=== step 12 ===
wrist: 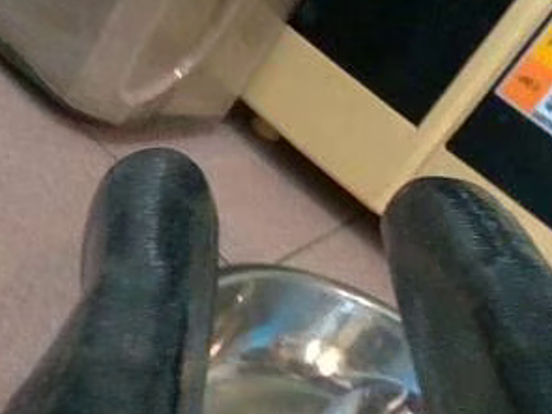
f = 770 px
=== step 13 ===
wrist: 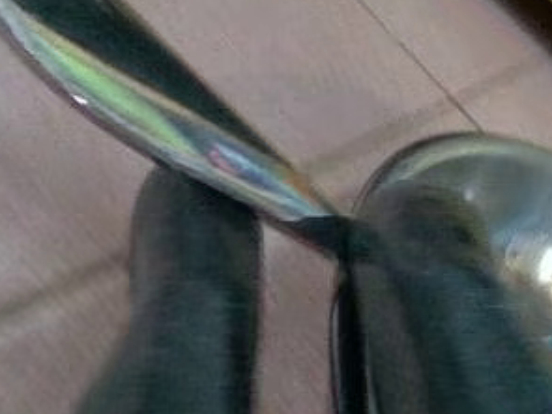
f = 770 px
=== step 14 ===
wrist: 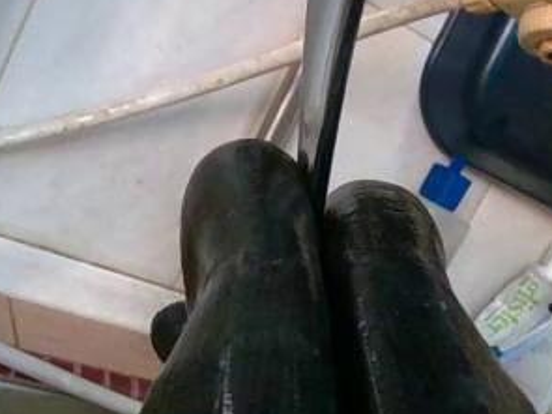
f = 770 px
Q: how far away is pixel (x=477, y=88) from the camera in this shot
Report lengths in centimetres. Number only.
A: 52.3
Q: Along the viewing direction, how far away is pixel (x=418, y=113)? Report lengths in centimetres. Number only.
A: 57.2
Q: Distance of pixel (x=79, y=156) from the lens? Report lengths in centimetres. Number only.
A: 46.7
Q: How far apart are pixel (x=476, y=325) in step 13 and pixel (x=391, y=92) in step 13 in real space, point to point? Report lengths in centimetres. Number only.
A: 16.1
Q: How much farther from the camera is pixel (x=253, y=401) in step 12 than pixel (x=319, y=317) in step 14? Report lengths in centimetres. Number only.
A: 15.3
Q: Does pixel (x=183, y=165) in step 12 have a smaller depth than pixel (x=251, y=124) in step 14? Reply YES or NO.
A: YES
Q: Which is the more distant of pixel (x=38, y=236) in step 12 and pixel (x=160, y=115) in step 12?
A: pixel (x=160, y=115) in step 12
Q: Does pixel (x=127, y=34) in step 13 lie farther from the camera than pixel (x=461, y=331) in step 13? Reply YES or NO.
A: YES
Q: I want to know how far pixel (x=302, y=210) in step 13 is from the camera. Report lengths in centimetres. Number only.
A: 9.9
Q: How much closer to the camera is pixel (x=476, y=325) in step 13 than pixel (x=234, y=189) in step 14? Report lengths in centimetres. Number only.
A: 2.3
